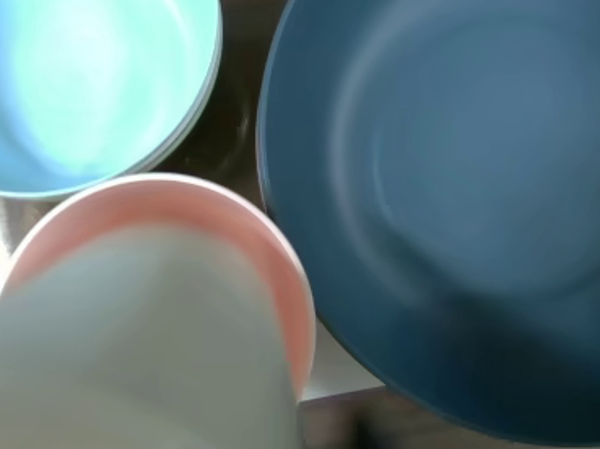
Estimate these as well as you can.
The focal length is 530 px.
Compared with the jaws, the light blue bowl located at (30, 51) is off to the left.
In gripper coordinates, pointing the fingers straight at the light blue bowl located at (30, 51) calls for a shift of 109 mm left and 47 mm up.
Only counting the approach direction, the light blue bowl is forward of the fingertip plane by 148 mm.
